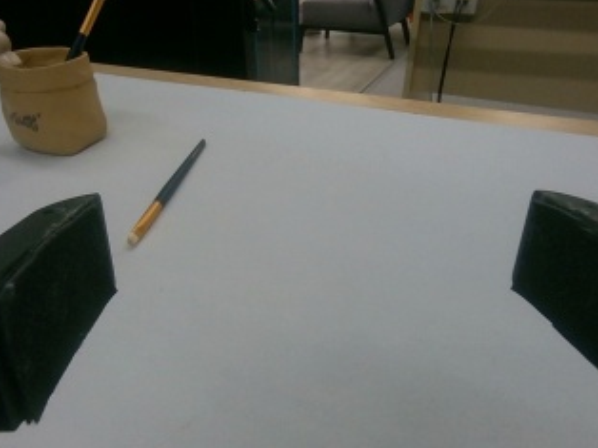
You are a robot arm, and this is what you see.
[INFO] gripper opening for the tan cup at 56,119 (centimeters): 7.8
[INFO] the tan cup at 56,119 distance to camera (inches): 13.6
